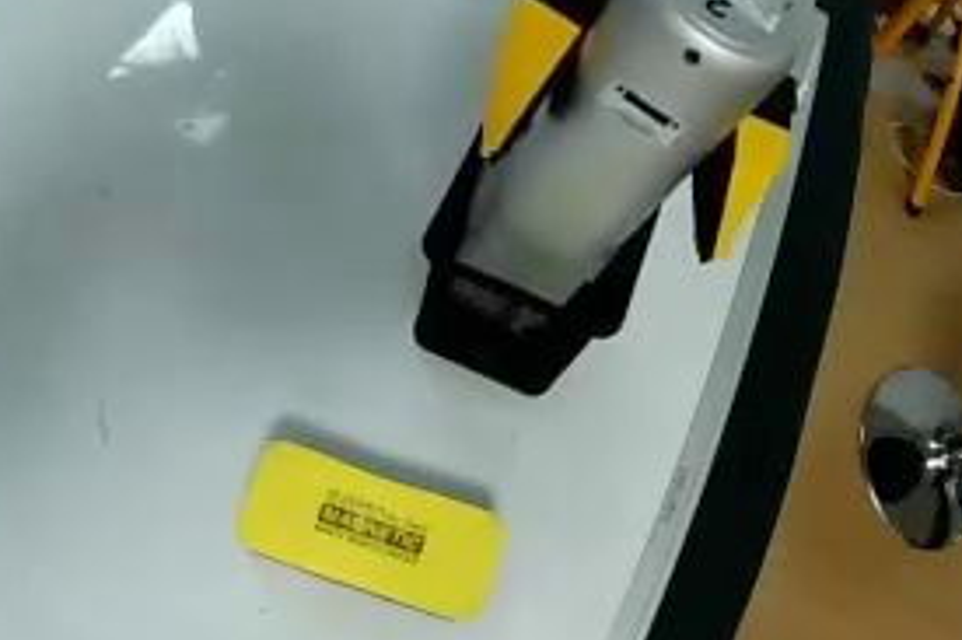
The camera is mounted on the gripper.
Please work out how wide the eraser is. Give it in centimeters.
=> 5.0cm
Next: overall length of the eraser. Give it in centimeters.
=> 11.1cm
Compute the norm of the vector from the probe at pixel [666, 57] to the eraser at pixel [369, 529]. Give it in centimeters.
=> 21.7cm
